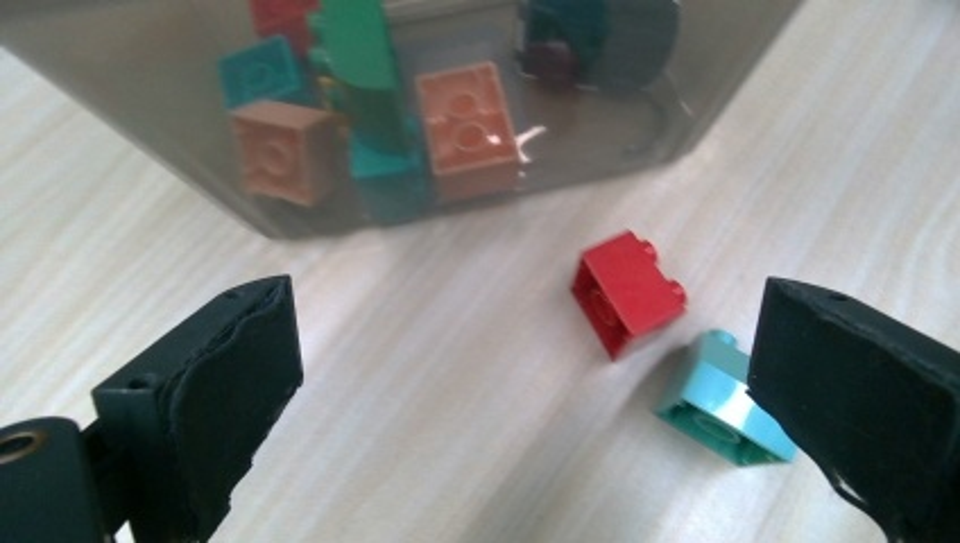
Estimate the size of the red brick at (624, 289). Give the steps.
True span ~ 3.2 cm
Edges: (596, 247), (652, 331)
Apparent span = sqrt((652 - 596)**2 + (331 - 247)**2) = 101 px
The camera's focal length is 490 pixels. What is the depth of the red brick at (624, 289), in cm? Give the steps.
Distance = focal length * true span / apparent span = 490 * 3.2 / 101 = 15.5 cm
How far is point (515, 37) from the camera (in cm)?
11.8
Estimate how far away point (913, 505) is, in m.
0.063
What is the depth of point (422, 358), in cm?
17.9
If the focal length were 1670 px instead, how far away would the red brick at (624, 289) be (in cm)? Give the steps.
Distance = focal length * true span / apparent span = 1670 * 3.2 / 101 = 52.9 cm
